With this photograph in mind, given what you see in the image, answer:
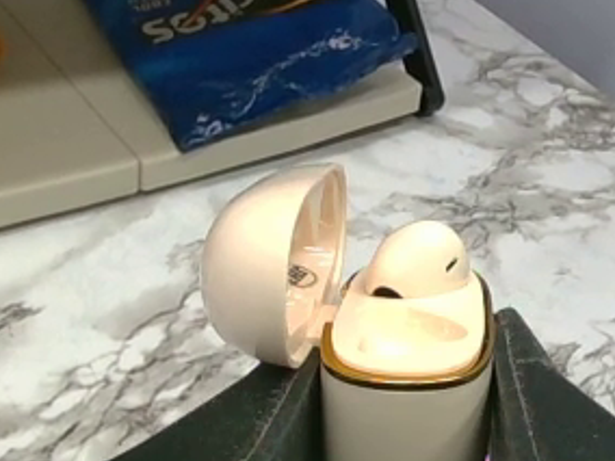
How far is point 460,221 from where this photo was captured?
1.912 feet

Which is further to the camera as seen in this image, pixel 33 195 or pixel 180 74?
pixel 180 74

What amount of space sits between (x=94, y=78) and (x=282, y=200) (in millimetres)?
491

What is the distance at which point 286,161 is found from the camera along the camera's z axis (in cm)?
59.7

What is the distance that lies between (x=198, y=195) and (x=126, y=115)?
0.218ft

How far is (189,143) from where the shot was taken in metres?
0.532

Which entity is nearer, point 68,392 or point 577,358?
point 68,392

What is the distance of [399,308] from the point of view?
0.396 feet

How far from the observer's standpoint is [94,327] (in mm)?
455

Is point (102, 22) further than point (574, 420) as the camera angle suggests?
Yes

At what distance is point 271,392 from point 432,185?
51.4 cm

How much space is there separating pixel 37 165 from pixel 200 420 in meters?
0.425

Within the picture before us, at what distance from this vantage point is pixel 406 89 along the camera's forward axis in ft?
2.084

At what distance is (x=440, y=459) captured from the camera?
0.105 meters

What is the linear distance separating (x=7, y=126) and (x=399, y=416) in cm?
46.2

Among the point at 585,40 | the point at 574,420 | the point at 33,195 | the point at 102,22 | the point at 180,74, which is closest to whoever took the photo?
the point at 574,420

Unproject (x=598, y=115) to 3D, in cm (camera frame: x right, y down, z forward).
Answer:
(26.6, -10.5, 74.6)

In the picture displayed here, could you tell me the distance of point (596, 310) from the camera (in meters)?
0.540

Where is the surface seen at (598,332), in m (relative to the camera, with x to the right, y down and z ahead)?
(0.186, 0.066, 0.524)

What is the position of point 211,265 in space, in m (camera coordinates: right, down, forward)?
(-0.011, 0.004, 0.108)

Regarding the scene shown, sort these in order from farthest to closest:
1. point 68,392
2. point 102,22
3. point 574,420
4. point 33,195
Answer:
point 102,22 → point 33,195 → point 68,392 → point 574,420

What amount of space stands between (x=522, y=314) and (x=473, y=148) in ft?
0.590

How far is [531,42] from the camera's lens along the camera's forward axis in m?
0.833
